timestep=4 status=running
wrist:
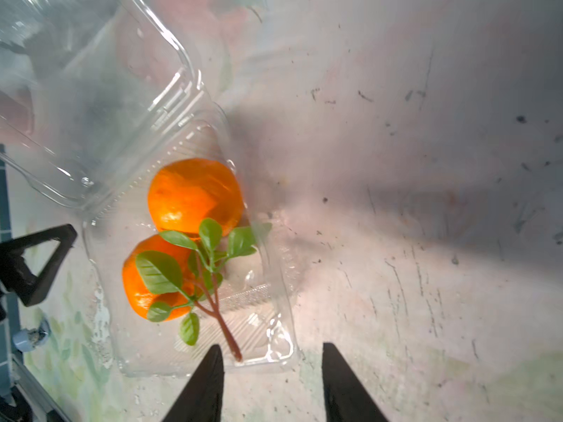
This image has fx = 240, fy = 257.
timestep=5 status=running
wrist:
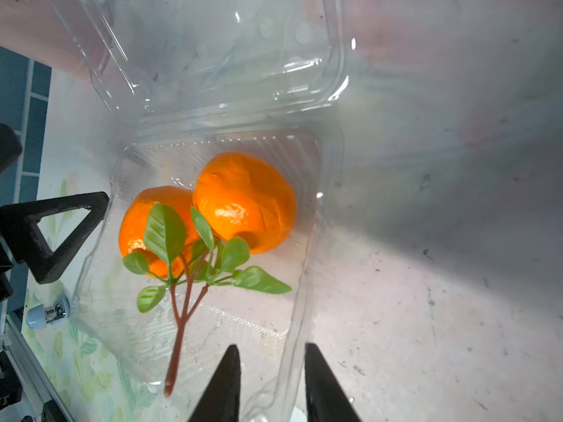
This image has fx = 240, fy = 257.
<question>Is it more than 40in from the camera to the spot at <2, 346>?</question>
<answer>no</answer>
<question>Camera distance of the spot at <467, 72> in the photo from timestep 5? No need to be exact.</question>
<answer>5in</answer>
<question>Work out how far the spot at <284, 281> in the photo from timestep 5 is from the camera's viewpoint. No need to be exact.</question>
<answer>7in</answer>
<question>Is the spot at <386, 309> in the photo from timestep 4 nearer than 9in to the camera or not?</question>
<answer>yes</answer>
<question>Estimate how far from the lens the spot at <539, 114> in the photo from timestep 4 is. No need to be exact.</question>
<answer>5in</answer>
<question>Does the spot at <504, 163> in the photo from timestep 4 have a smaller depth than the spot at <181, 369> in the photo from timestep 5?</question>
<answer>yes</answer>
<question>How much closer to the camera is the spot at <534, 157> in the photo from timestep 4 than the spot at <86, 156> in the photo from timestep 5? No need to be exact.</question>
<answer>7in</answer>
